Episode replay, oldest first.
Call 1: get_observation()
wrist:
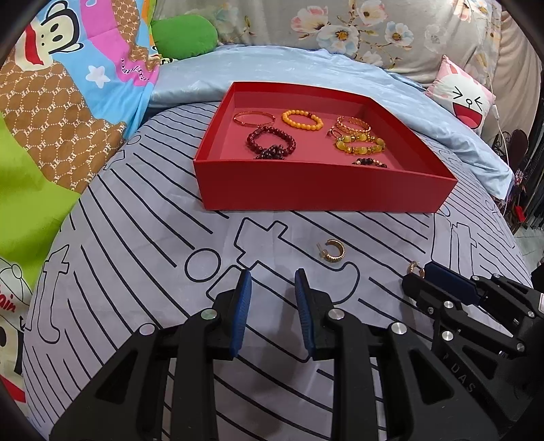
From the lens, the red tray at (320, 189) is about 0.151 metres away.
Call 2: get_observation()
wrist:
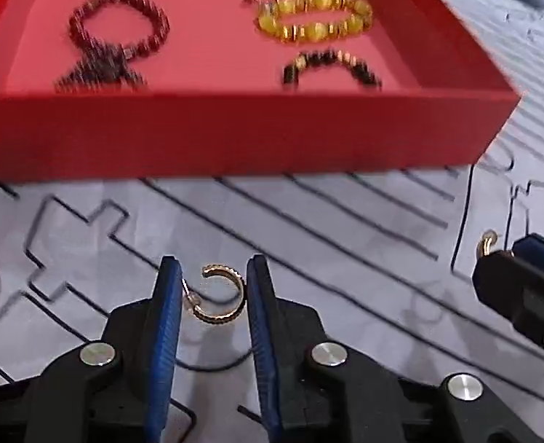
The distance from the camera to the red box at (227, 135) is 0.160 metres.
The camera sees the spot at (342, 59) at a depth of 0.241 metres.
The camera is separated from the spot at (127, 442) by 0.069 metres.
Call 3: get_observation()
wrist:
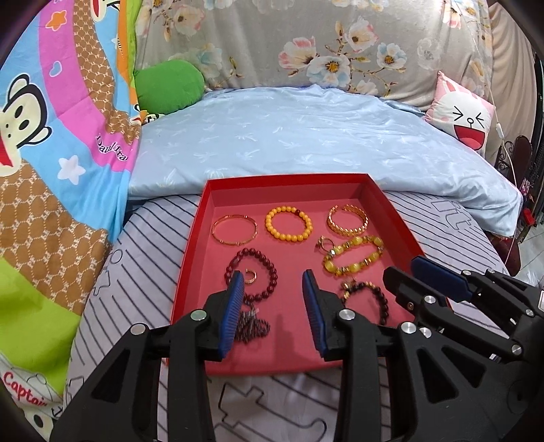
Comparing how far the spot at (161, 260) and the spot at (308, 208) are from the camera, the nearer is the spot at (161, 260).
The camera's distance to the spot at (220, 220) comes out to 0.284 metres.
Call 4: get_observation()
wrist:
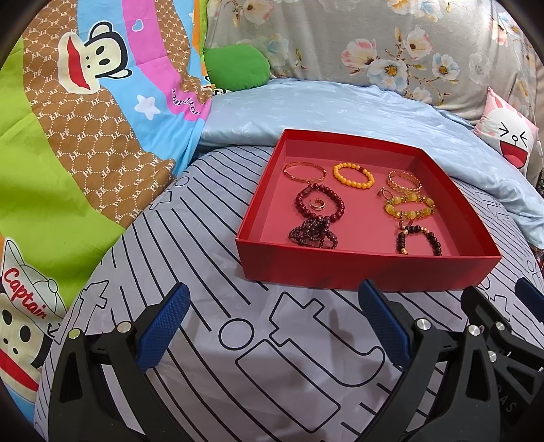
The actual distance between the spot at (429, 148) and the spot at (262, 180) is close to 0.364 metres.
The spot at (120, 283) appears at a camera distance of 0.158 metres.
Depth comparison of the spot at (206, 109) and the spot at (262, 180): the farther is the spot at (206, 109).
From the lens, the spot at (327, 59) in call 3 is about 0.747 metres away.
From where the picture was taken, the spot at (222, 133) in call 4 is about 0.359 metres away.
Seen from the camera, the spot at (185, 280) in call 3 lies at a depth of 0.173 metres.
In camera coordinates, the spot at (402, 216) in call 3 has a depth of 0.286 metres.
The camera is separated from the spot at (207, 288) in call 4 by 0.163 metres.
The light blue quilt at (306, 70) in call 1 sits 0.445 metres from the camera.
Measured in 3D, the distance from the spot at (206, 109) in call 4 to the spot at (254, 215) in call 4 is 0.382 metres.
